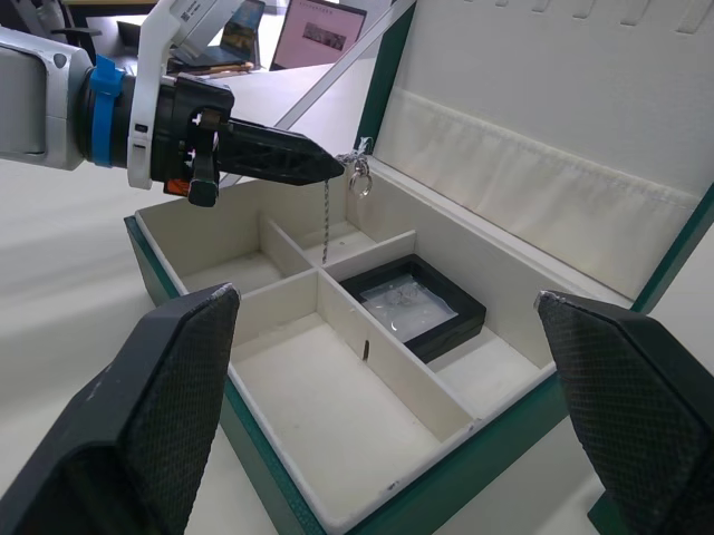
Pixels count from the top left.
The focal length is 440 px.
- Work out which of pixel x=586, y=417 and pixel x=254, y=226 is closer to the camera. Tell me briefly.
- Pixel x=586, y=417 is in front.
- Work out which of pixel x=522, y=472 and pixel x=326, y=259 is closer to the camera. Tell me briefly.
- Pixel x=522, y=472 is in front.
- Work out which of pixel x=423, y=241 and pixel x=681, y=93 is closer to the camera. Tell me briefly.
- Pixel x=681, y=93 is in front.
- Along the viewing direction, how far away is pixel x=513, y=73? Tell me briefly.
- Roughly 0.249 metres.
- how far is pixel x=423, y=241 from pixel x=254, y=226 in real life
Tell me briefly.
- Around 0.120 metres, point to point.
- In the actual world, pixel x=522, y=472 is how far from pixel x=326, y=259? Tell me briefly.
- The distance is about 0.186 metres.
